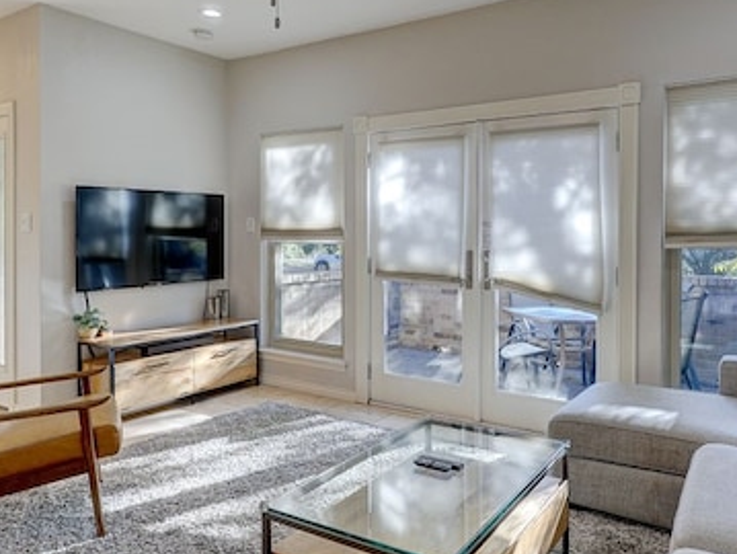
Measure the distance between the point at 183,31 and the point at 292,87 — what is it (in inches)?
34.7

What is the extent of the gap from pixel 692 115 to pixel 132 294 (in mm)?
3957

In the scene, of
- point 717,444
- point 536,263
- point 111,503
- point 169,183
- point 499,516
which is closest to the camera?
point 499,516

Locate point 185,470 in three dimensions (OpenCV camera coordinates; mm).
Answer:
(-944, 1005, 3352)

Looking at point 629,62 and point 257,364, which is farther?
point 257,364

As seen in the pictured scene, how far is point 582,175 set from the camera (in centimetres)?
350

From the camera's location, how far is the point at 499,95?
3.78 m

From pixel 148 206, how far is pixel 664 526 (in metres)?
3.85

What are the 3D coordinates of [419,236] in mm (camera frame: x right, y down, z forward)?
(367, -287, 4190)

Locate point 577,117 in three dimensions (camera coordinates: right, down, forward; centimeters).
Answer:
(126, -96, 350)

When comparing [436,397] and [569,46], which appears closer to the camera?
[569,46]

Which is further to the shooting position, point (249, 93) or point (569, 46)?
point (249, 93)

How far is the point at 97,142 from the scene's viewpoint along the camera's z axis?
14.2 feet

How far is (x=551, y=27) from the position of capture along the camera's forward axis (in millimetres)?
3562

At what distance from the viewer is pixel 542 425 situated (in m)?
3.81

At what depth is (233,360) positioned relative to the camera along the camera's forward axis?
193 inches

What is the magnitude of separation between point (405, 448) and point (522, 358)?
154 centimetres

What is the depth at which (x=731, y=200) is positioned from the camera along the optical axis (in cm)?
306

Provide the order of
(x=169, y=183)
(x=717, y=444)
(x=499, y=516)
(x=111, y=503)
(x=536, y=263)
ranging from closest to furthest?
(x=499, y=516)
(x=717, y=444)
(x=111, y=503)
(x=536, y=263)
(x=169, y=183)

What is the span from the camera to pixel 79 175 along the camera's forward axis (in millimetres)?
4240

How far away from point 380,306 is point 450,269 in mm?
666

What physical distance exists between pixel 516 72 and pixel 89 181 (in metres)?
2.98

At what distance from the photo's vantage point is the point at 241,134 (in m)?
5.18
